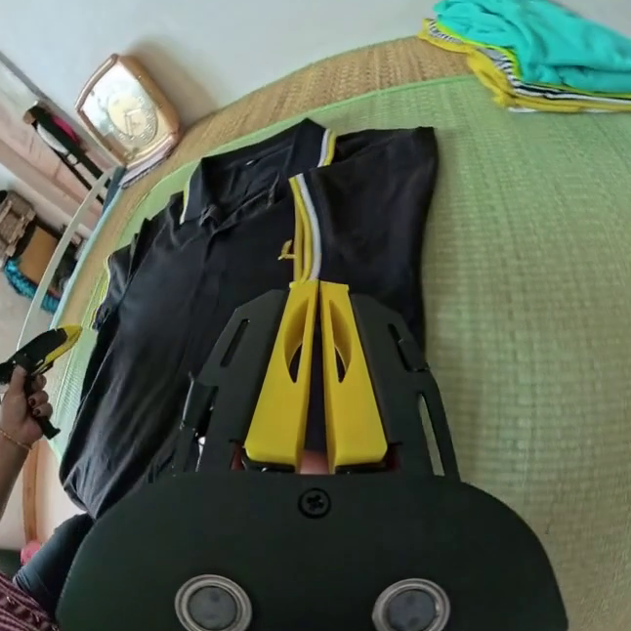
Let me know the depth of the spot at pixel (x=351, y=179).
About 0.25 m.
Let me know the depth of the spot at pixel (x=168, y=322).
About 0.31 m.
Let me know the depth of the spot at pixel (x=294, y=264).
About 0.25 m.
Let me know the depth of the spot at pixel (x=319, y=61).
About 0.45 m.
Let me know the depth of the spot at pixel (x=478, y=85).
About 0.24 m.
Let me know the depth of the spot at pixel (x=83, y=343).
About 0.44 m.
